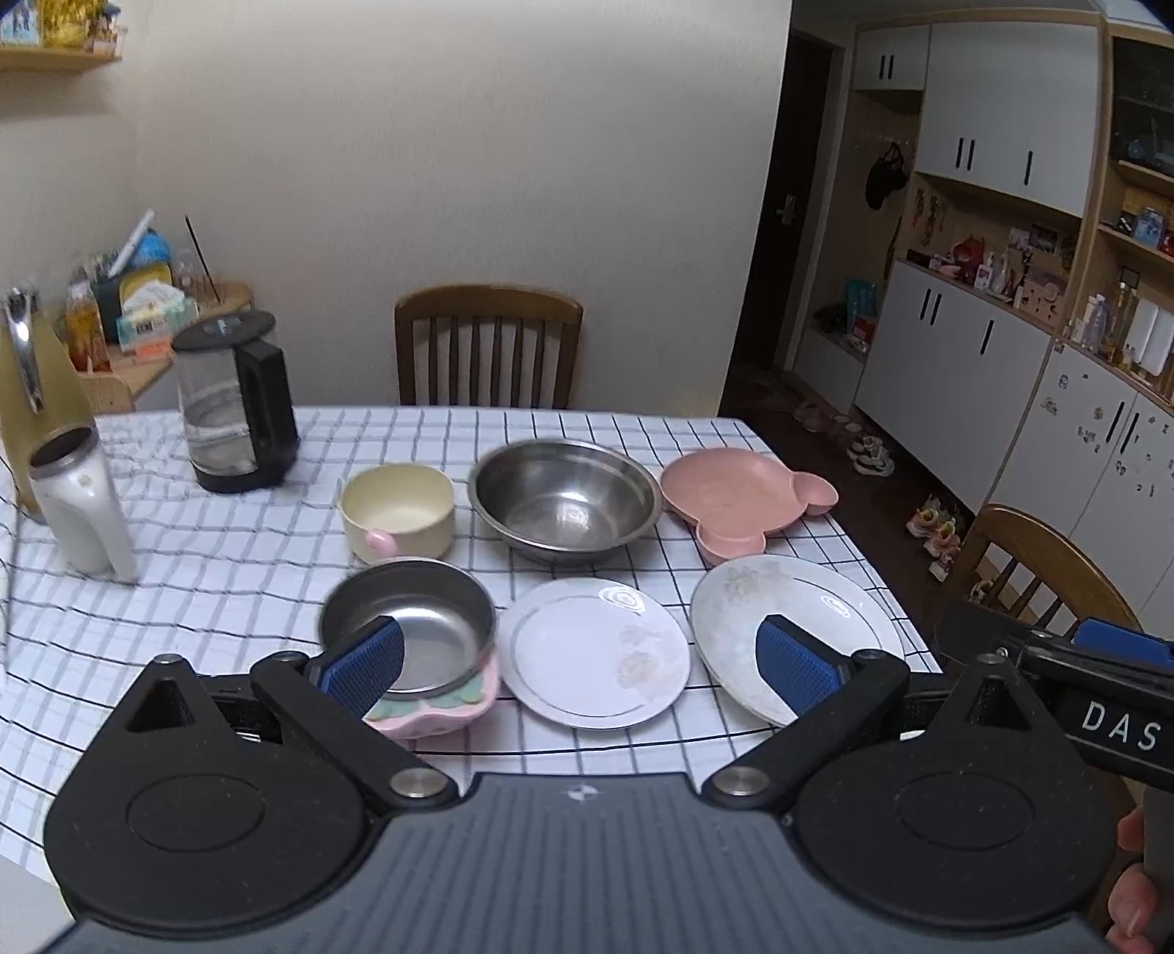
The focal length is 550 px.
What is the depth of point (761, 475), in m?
0.670
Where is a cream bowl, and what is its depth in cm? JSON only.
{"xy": [398, 509], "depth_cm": 53.6}
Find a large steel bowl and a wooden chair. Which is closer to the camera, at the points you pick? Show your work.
Large steel bowl: pixel (565, 500), depth ~ 59.9 cm
Wooden chair: pixel (487, 344), depth ~ 134.0 cm
Comparison: 59.9 < 134.0
Closer to the camera: large steel bowl
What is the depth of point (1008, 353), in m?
1.574
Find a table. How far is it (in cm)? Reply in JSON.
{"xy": [219, 557], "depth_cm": 45.2}
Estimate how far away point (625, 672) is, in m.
0.414
